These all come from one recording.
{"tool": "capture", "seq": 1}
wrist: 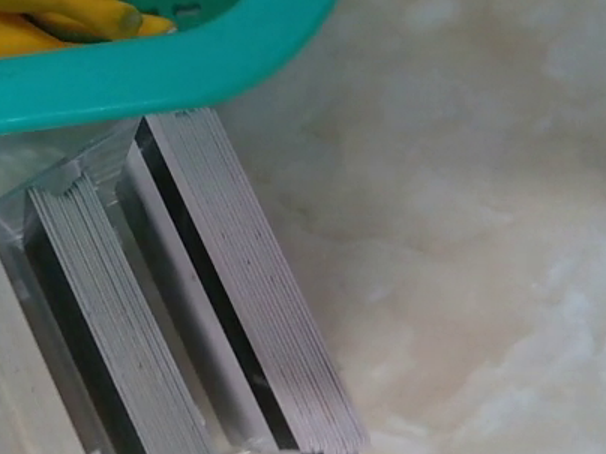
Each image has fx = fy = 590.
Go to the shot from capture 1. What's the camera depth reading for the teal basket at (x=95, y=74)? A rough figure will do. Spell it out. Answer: one hundred nine millimetres
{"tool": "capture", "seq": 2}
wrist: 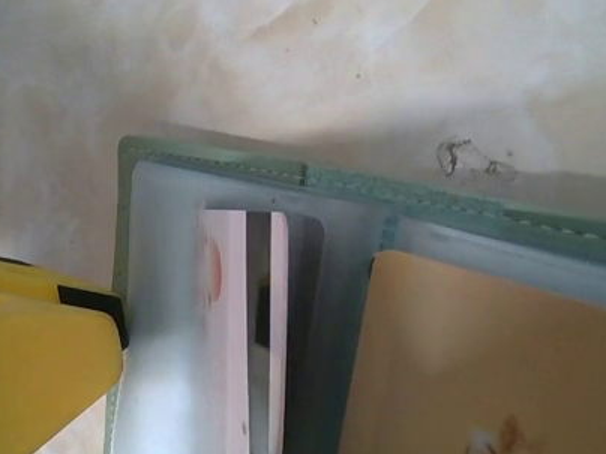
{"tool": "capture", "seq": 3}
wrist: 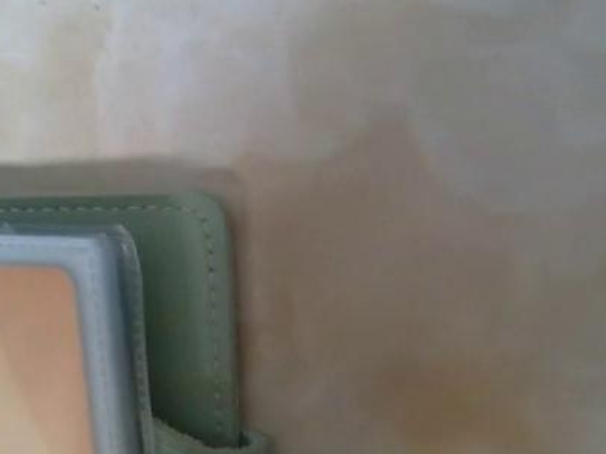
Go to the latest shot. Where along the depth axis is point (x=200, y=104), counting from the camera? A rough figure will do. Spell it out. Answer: ninety-four millimetres
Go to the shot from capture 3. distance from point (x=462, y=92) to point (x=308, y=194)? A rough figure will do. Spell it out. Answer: twenty-six millimetres
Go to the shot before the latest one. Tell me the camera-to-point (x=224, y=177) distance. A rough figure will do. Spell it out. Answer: one hundred thirty-three millimetres
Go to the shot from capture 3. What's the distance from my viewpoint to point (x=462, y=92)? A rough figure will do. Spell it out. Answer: eighty-five millimetres
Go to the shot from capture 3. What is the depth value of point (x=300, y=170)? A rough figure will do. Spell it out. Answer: ninety-two millimetres
